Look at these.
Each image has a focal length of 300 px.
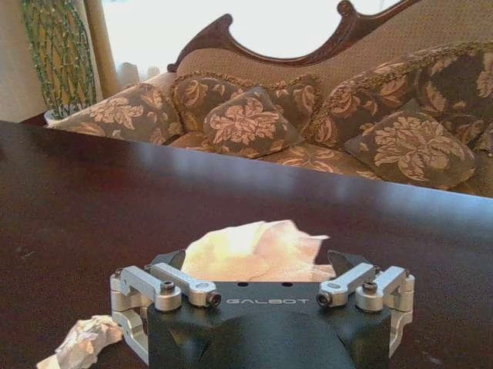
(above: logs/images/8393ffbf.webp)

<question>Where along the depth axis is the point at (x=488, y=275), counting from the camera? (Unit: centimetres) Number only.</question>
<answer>28</answer>
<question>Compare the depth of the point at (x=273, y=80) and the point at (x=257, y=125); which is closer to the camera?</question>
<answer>point at (x=257, y=125)</answer>
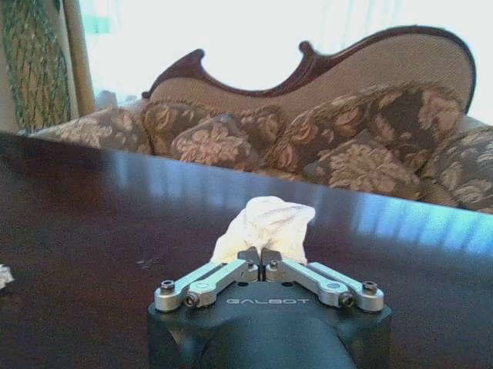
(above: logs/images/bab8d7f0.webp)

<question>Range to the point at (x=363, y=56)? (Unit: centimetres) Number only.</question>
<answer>142</answer>
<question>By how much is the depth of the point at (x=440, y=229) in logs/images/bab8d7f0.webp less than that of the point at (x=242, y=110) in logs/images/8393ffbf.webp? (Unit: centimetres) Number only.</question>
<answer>93</answer>
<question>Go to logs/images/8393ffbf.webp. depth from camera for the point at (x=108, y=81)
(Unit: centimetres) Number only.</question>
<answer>239</answer>
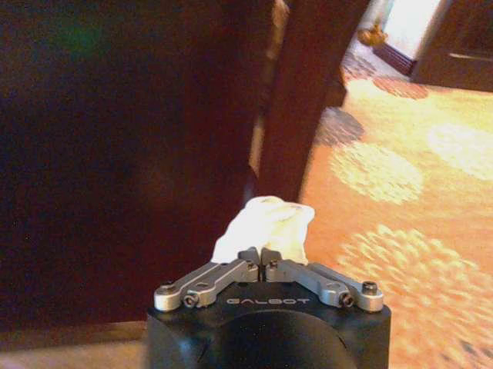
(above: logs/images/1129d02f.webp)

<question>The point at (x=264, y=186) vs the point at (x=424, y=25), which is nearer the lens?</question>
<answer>point at (x=264, y=186)</answer>
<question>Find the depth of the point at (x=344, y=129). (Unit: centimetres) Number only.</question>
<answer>123</answer>
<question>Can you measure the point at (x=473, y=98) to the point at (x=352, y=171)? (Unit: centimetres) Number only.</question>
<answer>117</answer>
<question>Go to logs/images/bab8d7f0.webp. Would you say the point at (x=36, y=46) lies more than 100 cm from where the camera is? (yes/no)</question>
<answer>yes</answer>
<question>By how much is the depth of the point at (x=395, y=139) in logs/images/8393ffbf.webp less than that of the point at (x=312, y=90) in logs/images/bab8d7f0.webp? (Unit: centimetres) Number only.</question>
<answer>40</answer>
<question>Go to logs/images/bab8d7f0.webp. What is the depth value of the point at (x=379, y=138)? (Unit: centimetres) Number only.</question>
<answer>129</answer>
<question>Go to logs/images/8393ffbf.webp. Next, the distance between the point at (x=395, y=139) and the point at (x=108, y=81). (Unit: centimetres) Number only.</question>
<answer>217</answer>
